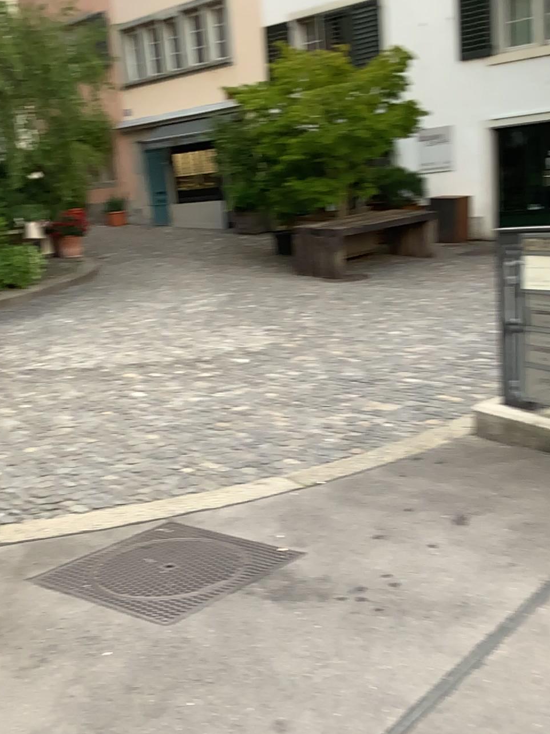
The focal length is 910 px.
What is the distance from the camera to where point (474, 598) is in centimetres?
317

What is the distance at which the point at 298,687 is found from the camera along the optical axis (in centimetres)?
264

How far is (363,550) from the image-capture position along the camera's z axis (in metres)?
3.74

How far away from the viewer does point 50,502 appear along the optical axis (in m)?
4.70

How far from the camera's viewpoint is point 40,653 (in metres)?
2.98

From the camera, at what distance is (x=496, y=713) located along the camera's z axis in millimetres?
2422

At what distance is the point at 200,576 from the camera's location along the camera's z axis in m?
3.61

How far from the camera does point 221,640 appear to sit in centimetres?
300

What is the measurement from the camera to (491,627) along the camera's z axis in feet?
9.59
